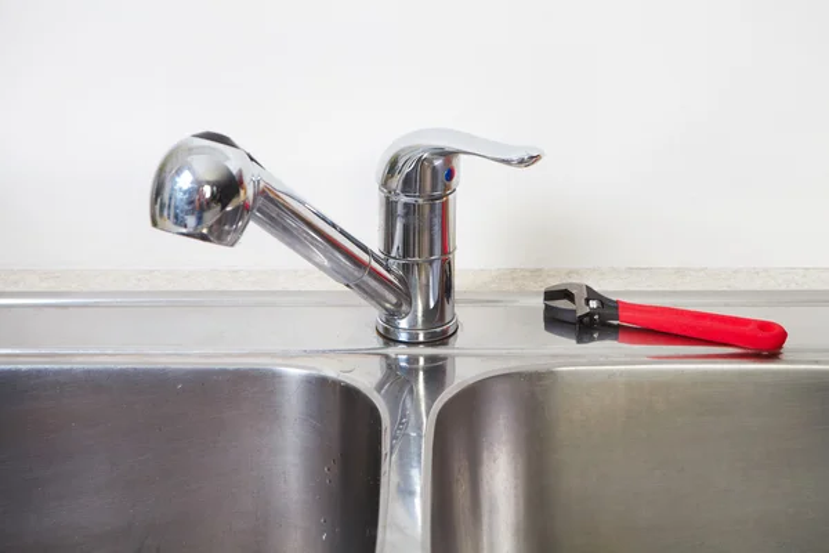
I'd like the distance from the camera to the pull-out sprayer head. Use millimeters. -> 778 millimeters.
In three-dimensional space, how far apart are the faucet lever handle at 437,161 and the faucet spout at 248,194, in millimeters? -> 133 millimeters.
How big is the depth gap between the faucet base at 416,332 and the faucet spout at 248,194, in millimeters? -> 124 millimeters.
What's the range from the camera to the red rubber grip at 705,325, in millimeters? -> 921 millimeters.
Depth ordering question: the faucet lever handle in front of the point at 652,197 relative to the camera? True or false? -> True.
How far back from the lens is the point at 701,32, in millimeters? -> 986 millimeters.
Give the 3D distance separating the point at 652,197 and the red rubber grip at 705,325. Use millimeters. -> 137 millimeters.
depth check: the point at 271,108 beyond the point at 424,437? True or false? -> True.
